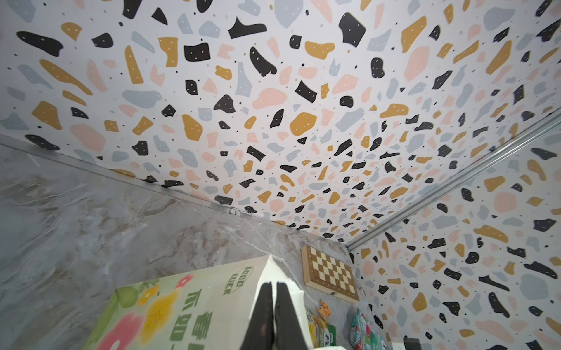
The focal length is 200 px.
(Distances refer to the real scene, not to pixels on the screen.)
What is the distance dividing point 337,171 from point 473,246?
0.514 meters

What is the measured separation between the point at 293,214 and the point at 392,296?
503 millimetres

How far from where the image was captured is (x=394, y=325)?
743 millimetres

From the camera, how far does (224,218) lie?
578 millimetres

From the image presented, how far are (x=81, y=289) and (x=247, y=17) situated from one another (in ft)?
1.611

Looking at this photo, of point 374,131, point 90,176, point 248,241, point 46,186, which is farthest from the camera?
point 248,241

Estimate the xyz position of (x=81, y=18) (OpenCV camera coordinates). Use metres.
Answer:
(-0.284, -0.228, 0.288)

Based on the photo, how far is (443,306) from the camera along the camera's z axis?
658 mm

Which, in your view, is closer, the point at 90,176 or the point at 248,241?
the point at 90,176

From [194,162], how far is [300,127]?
0.280 metres

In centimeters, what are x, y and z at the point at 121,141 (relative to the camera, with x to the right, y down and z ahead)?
(-33.8, -8.9, 42.7)

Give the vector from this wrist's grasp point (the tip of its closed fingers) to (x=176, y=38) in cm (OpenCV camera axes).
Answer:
(-16.3, -27.6, 22.8)

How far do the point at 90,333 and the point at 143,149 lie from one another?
0.326 meters

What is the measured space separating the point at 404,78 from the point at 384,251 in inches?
26.07

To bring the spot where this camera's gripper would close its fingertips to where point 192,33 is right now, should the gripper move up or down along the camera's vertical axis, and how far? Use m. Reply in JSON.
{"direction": "up", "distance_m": 0.282}

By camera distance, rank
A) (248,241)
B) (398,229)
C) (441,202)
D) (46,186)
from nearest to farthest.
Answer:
(46,186) < (248,241) < (441,202) < (398,229)

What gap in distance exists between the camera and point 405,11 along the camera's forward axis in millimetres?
354

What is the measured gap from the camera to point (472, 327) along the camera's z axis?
598mm

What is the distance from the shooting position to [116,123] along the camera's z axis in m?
0.401

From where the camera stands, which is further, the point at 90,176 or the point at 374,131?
the point at 374,131

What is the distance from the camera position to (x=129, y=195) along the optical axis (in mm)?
449

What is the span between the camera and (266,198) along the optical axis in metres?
0.646

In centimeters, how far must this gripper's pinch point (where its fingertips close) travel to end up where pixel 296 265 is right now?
59.4

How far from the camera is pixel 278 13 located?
1.061 feet

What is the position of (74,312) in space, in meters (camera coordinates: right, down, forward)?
(-0.308, 0.181, 0.299)

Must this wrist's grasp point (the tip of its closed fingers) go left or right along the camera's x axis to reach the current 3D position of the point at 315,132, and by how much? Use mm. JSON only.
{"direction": "right", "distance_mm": 98}

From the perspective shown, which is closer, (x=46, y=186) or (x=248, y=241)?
(x=46, y=186)
